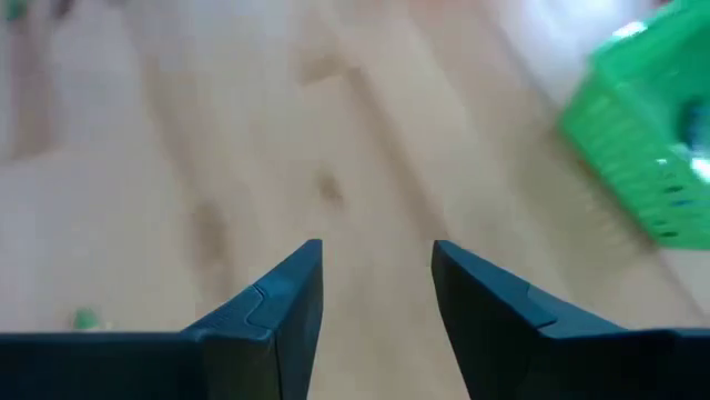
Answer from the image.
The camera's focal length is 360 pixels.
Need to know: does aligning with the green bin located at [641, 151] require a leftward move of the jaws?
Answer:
Nope
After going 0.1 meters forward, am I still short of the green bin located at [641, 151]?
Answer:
Nope
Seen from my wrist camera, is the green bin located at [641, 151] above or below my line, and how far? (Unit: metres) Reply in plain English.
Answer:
In gripper coordinates, the vertical delta from the gripper's pointing axis to the green bin located at [641, 151] is 0.019 meters up.
